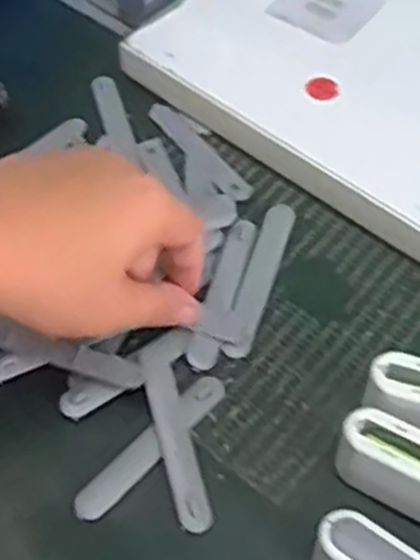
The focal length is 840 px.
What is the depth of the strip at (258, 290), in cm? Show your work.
Opposite edges: (285, 204), (231, 357)
True size ≈ 8.8 cm
Apparent size = √((285 - 231)² + (357 - 204)²) = 162 px
Depth = focal length · true size / apparent size = 840 · 8.8 / 162 = 45.6 cm
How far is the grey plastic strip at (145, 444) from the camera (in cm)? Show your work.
Opposite edges: (78, 518), (217, 379)
True size ≈ 9.6 cm
Apparent size = √((217 - 78)² + (518 - 379)²) = 197 px
Depth = focal length · true size / apparent size = 840 · 9.6 / 197 = 40.9 cm
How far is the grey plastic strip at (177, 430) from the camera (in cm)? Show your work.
Opposite edges: (150, 345), (199, 534)
True size ≈ 9.5 cm
Apparent size = √((199 - 150)² + (534 - 345)²) = 195 px
Depth = focal length · true size / apparent size = 840 · 9.5 / 195 = 40.9 cm
